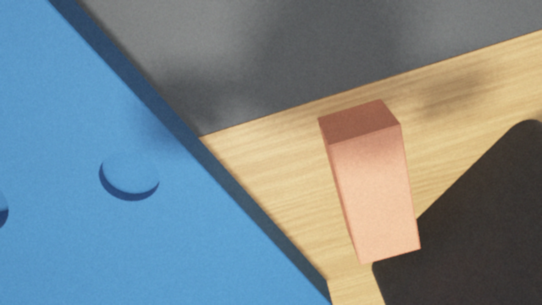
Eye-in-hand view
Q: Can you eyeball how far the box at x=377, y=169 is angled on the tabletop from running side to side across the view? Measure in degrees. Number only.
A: 73
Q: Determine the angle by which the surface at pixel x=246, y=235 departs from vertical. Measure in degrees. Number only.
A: 90
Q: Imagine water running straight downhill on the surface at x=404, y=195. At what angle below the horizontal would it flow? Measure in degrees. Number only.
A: 0
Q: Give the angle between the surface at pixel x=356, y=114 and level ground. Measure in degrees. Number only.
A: 90
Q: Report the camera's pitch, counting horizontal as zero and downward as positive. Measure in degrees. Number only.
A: 60
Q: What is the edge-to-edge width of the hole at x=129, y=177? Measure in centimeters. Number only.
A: 2
